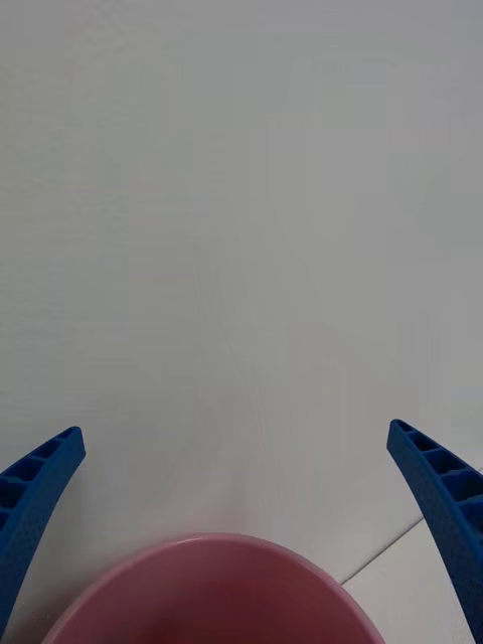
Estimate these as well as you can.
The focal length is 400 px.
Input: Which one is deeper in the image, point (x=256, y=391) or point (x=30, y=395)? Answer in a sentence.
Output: Between point (x=256, y=391) and point (x=30, y=395), the one that lies farther from the camera is point (x=256, y=391).
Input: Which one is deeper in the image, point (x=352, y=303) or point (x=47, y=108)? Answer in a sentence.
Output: Between point (x=352, y=303) and point (x=47, y=108), the one that lies farther from the camera is point (x=352, y=303).
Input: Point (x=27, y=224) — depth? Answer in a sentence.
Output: Seen from the camera, point (x=27, y=224) lies at a depth of 142 millimeters.
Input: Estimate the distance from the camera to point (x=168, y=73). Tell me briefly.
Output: The camera depth at point (x=168, y=73) is 153 millimeters.
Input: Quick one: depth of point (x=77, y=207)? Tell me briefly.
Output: Along the camera's viewing axis, point (x=77, y=207) is 150 millimeters out.
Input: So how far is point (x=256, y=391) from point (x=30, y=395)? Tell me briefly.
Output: Point (x=256, y=391) and point (x=30, y=395) are 122 millimeters apart.
